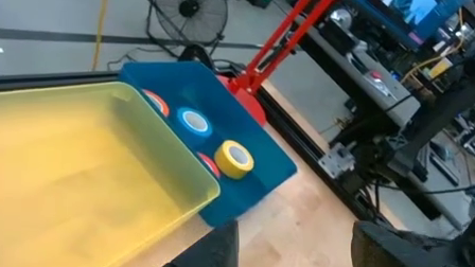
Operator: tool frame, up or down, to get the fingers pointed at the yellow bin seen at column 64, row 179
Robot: down
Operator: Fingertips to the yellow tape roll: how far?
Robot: around 16.8 inches
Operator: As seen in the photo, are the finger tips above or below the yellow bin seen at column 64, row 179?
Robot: below
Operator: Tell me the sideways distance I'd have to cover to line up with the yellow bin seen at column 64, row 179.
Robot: 8.6 inches to the left
